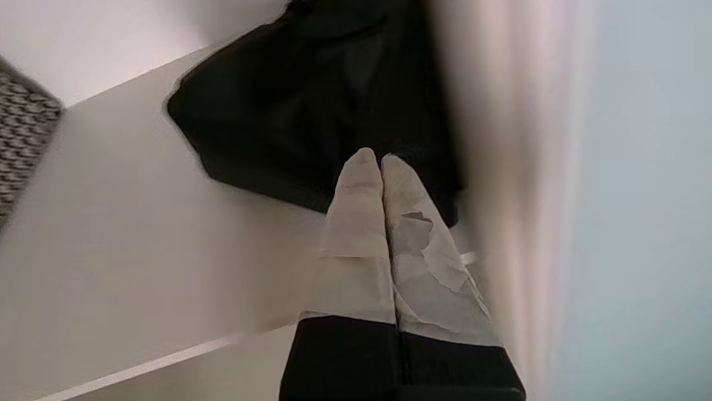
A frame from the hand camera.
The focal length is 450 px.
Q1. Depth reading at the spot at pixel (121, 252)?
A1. 483 mm.

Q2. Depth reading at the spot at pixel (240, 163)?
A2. 414 mm.

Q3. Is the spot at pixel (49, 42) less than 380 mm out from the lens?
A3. No.

